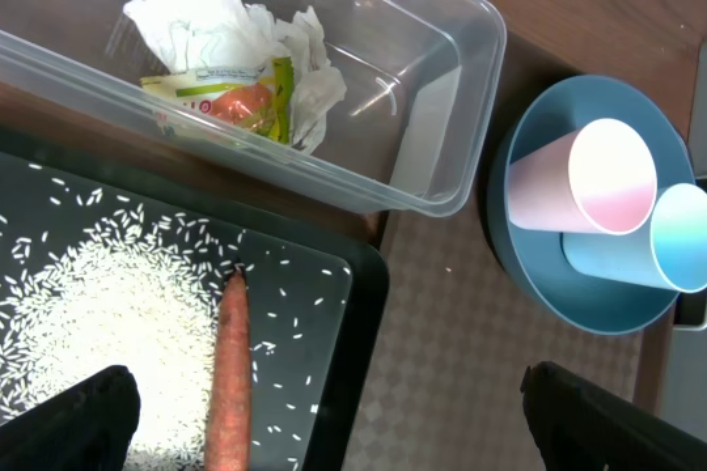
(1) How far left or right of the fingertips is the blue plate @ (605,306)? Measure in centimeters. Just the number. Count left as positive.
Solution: -22.7
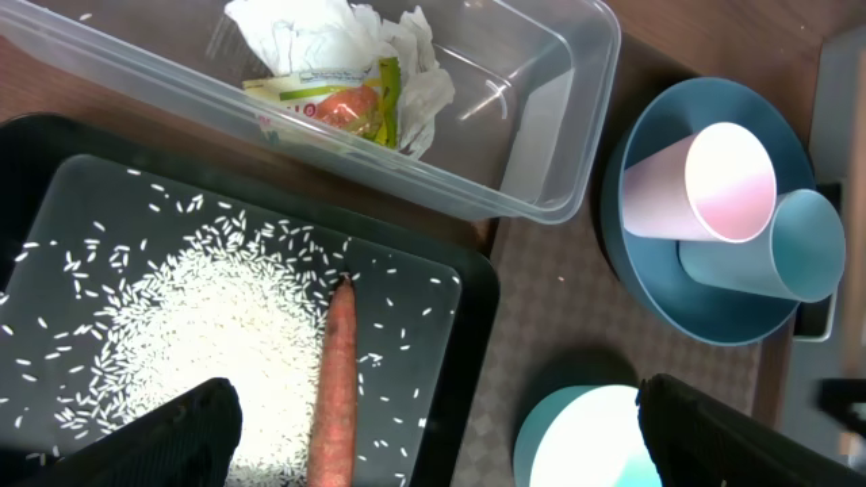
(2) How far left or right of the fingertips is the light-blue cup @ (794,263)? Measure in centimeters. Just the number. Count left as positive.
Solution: -25.8
